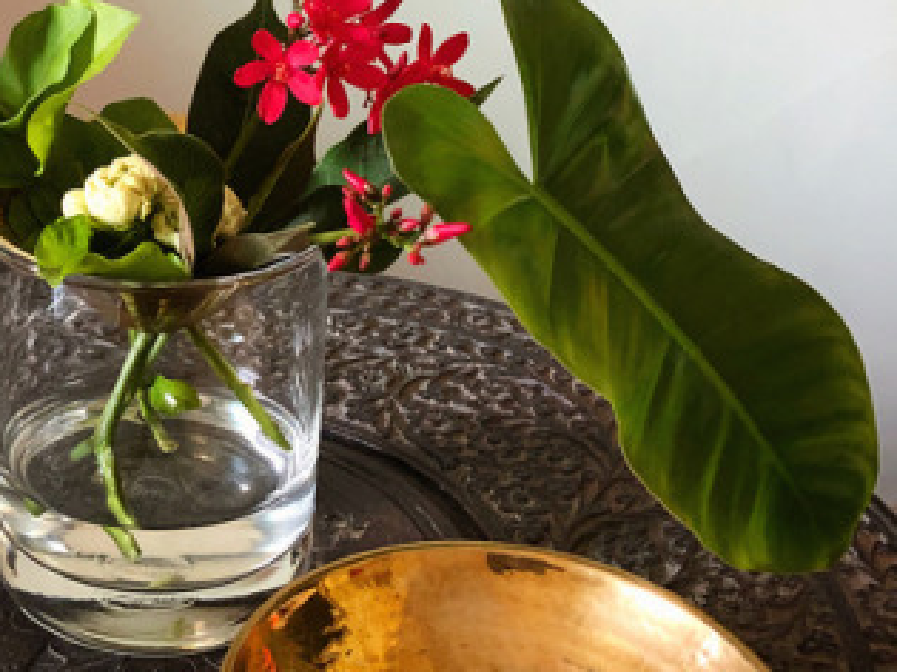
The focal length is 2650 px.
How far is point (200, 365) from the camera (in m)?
0.689
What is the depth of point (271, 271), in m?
0.661
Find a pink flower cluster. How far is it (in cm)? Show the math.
Location: (343, 44)
Opposite edges: (257, 32), (457, 58)
Apparent span = √((457 - 257)² + (58 - 32)²) = 202 px
True span ≈ 4.9 cm
Distance from the camera = focal length · true span / apparent span = 2650 · 4.9 / 202 = 64.3 cm
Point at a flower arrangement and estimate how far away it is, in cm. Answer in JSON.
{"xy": [271, 183], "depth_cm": 69.2}
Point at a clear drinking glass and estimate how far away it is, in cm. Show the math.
Location: (172, 442)
Opposite edges: (138, 647), (160, 289)
Apparent span = √((160 - 138)² + (647 - 289)²) = 359 px
True span ≈ 9.4 cm
Distance from the camera = focal length · true span / apparent span = 2650 · 9.4 / 359 = 69.4 cm
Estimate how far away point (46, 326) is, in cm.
68.1
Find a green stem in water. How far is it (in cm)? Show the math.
Location: (109, 439)
Opposite edges: (121, 553), (132, 331)
Apparent span = √((132 - 121)² + (553 - 331)²) = 222 px
True span ≈ 5.7 cm
Distance from the camera = focal length · true span / apparent span = 2650 · 5.7 / 222 = 68.0 cm
